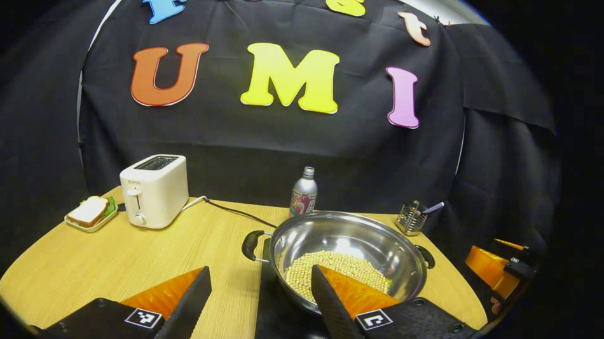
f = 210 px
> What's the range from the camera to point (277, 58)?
about 62.0 centimeters
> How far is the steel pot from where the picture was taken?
about 37.1 centimeters
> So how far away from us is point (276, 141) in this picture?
about 70.2 centimeters
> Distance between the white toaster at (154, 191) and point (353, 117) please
about 68.9 centimeters
